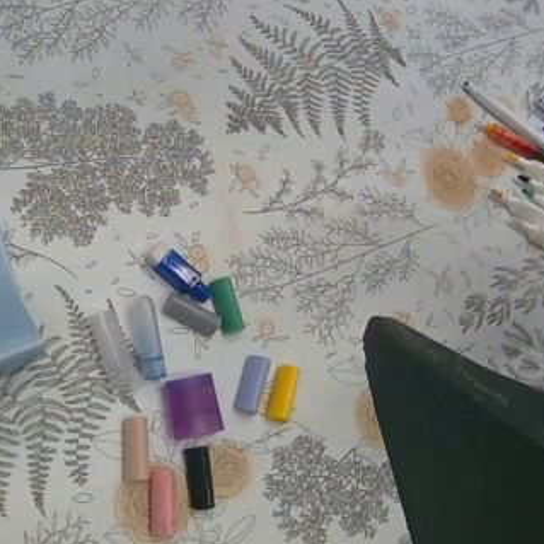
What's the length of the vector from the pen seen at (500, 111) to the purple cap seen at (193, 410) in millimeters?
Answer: Approximately 322 millimetres.
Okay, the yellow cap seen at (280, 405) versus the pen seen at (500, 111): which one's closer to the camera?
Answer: The yellow cap.
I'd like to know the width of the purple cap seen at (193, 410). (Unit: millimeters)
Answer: Approximately 25 millimetres.
